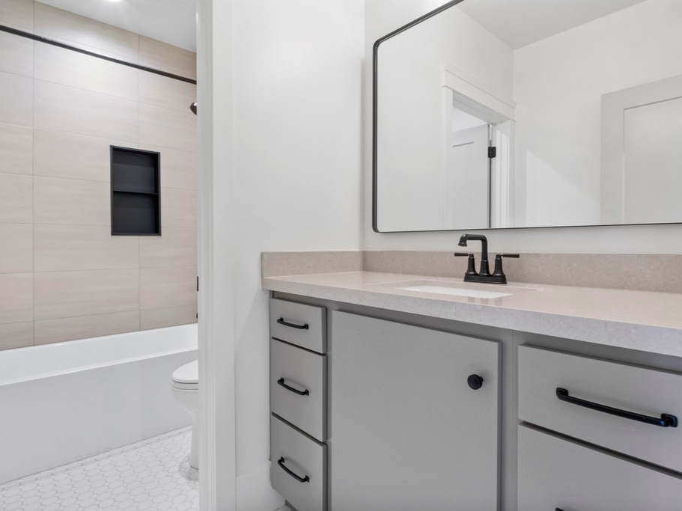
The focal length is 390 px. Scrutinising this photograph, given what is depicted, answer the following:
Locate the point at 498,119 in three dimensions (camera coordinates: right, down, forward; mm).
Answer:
(581, -500, 1420)

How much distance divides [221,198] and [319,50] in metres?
0.81

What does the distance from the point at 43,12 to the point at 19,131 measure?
2.65 ft

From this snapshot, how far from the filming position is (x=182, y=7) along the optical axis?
259cm

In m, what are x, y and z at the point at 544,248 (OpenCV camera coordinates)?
(0.69, -0.02, 1.31)

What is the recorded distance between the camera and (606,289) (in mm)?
1144

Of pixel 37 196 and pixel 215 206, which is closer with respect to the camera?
pixel 215 206

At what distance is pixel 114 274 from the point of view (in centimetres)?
284

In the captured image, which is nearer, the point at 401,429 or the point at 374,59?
the point at 401,429

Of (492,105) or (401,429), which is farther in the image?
(492,105)

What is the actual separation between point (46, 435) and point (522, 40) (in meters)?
2.59

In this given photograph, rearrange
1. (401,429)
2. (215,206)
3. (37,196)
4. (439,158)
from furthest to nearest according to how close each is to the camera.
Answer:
1. (37,196)
2. (439,158)
3. (215,206)
4. (401,429)

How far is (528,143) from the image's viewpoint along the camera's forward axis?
134cm

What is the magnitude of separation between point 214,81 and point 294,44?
0.43 m

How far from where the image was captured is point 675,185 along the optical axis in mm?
1051

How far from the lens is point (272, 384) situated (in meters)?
1.50

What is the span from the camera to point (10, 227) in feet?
8.02

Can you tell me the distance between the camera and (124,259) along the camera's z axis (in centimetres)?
289

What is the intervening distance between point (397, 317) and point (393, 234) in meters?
0.76

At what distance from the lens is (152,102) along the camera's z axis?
3007mm

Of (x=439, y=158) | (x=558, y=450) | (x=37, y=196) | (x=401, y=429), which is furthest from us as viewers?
(x=37, y=196)

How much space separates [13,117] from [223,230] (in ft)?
6.88

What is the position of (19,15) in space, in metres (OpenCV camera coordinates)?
(-2.00, -1.50, 2.47)
